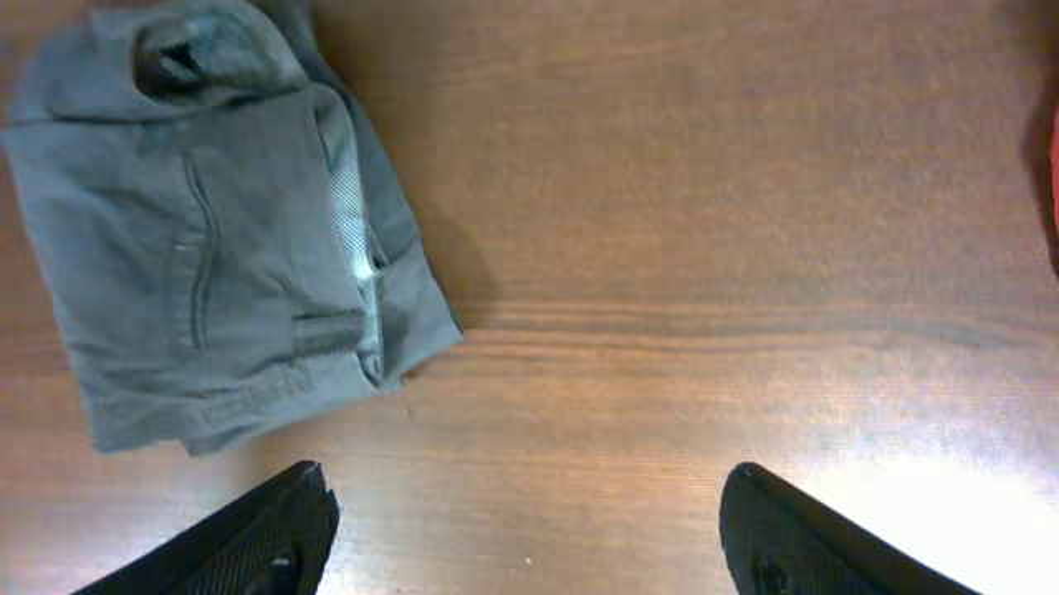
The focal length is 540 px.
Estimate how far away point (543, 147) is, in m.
0.330
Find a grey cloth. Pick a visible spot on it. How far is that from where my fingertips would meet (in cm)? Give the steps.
Where the fingertips would meet: pixel (523, 493), depth ≈ 9.5 cm
Grey cloth: pixel (252, 306), depth ≈ 34.4 cm
Forward = object depth − fingertip depth = 34.4 − 9.5 = 24.9 cm
Right of the fingertips ≈ -17.5 cm
Down from the fingertips ≈ -2.8 cm
Straight-line distance = √(forward² + right² + down²) = √(24.9² + (-17.5)² + (-2.8)²) = 30.6 cm
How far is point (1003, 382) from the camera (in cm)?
27.6
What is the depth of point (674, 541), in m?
0.319
